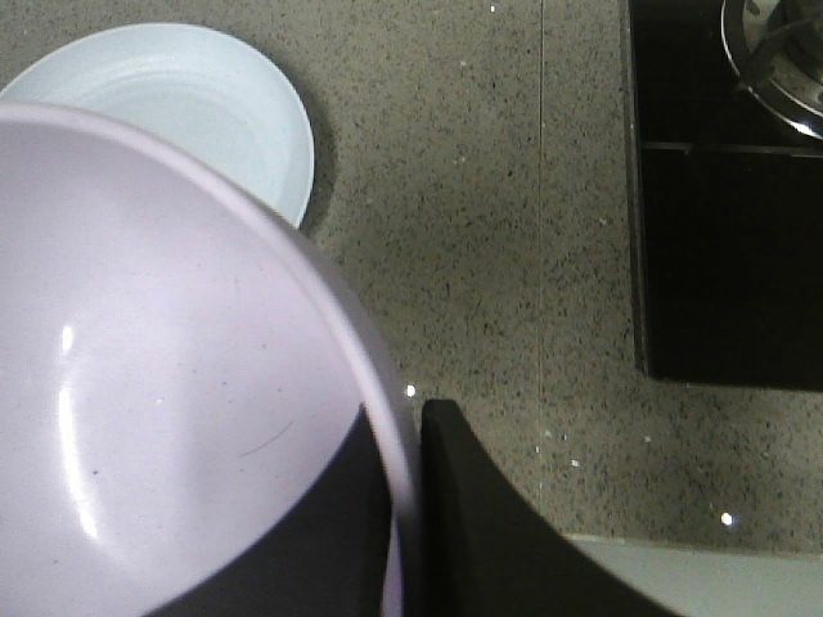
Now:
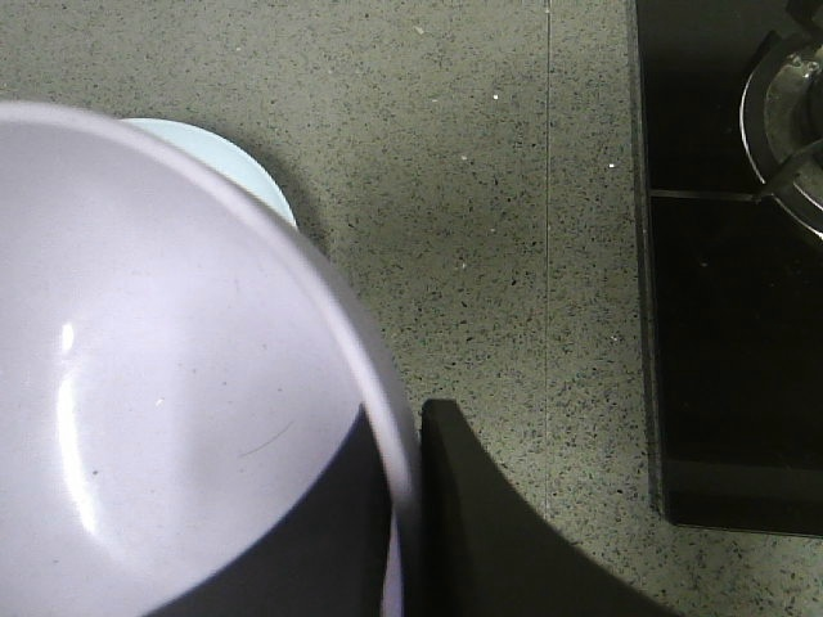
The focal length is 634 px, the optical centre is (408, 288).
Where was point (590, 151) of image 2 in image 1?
[583, 56]
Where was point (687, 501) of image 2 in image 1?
[668, 357]
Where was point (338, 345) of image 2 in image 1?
moved
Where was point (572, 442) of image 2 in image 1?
[563, 311]
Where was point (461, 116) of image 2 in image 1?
[461, 27]
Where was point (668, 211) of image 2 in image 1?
[654, 107]
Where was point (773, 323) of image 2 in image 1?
[750, 203]
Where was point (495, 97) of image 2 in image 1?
[493, 10]
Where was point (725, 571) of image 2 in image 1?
[703, 418]
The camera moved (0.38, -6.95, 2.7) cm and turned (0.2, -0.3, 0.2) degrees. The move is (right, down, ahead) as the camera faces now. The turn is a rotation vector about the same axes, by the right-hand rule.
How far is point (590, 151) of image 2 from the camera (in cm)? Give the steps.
Match in image 1: (583, 56)
Lens distortion: small
Without the rotation = (583, 56) rotated by (-0.2, 0.3, -0.2) degrees = (586, 58)
Shift in y = 58 - 151 = -93 px
Pixels from centre = 58 - 288 = -230 px
Depth = (focal length * move down - pixels from centre * move ahead) / shift = (634 * (-6.95) - (-230) * 2.7) / (-93) = (-4406.3 - (-621)) / (-93) = -3785.3 / (-93) = 40.7 cm
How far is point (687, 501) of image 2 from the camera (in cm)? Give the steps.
Match in image 1: (668, 357)
Lens distortion: small
Without the rotation = (668, 357) rotated by (-0.2, 0.3, -0.2) degrees = (672, 358)
Shift in y = 358 - 501 = -143 px
Pixels from centre = 358 - 288 = 70 px
Depth = (focal length * move down - pixels from centre * move ahead) / shift = (634 * (-6.95) - 70 * 2.7) / (-143) = (-4406.3 - 189) / (-143) = -4595.3 / (-143) = 32.1 cm
